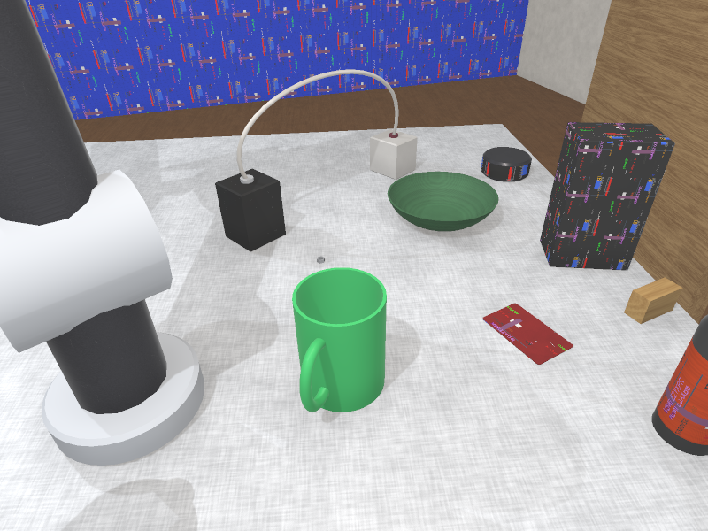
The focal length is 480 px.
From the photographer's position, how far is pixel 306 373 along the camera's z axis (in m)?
0.389

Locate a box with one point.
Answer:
[603,193]

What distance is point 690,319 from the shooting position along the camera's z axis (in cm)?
55.3

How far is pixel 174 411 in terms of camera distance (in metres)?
0.423

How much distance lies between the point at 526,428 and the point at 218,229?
0.514 m

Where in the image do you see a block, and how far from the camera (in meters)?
[652, 300], 0.530 meters

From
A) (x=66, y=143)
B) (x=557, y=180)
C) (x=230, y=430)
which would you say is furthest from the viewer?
(x=557, y=180)

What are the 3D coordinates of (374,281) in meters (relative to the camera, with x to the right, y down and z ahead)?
(0.019, 0.015, 0.447)

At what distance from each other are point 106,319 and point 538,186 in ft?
2.347

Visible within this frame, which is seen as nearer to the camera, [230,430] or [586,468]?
[586,468]

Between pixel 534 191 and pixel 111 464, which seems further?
pixel 534 191

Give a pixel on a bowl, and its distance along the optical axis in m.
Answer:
(442,200), 0.789 m

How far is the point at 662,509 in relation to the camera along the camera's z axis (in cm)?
37.5

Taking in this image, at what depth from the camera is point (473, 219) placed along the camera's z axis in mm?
669

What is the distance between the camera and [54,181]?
32.4 centimetres

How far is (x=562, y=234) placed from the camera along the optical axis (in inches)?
24.12

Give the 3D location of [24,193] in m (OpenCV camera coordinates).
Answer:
(-0.215, -0.047, 0.315)

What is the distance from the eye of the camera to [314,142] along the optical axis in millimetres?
1030

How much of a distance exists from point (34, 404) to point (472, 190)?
2.097 ft

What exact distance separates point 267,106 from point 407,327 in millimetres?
339

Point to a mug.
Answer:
(340, 346)
